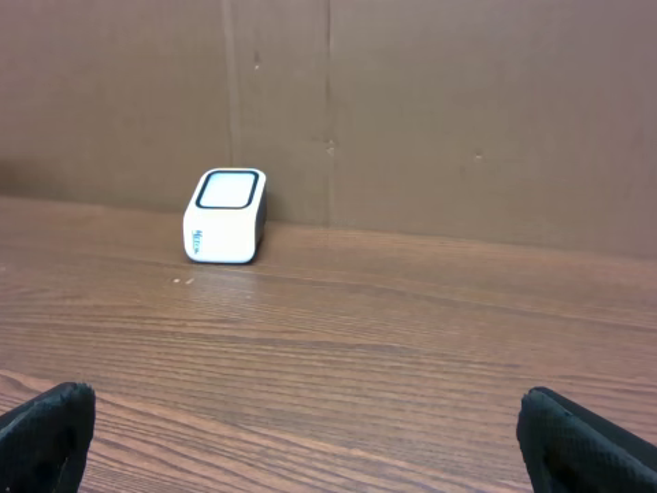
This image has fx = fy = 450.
Checking: how far is the spot at (523, 422) from my camera right now (inches)?
Roughly 3.8 inches.
Camera distance of the spot at (503, 392) (inches)?
It's roughly 13.9 inches from the lens.
distance from camera to the spot at (583, 449) (inches)?
The spot at (583, 449) sits about 2.9 inches away.
please estimate depth for the spot at (293, 467)
Answer in inches.
Roughly 11.4 inches from the viewpoint.
The spot at (263, 449): more than 20 inches from the lens or not?
no
